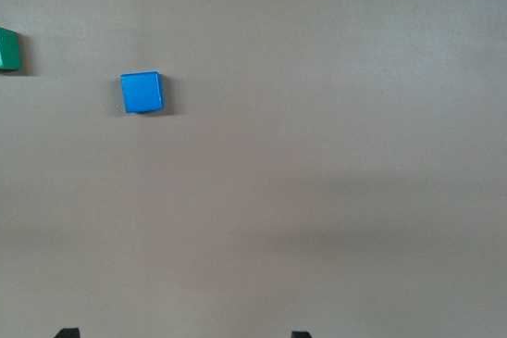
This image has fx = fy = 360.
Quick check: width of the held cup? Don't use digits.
not found

